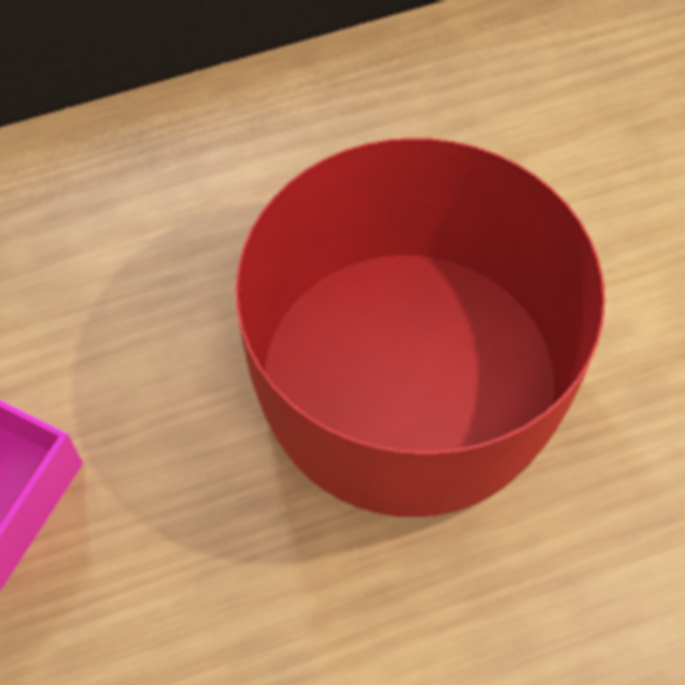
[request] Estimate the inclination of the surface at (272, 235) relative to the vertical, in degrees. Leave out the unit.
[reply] 1
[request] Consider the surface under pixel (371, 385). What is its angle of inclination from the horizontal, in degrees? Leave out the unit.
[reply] 0
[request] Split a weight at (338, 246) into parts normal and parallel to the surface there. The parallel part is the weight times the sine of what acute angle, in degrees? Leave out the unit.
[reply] 83
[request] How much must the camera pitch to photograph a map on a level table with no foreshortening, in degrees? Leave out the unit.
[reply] 28
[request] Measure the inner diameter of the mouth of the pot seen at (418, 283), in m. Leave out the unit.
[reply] 0.220
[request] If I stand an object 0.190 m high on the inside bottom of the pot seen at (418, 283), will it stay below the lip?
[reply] no
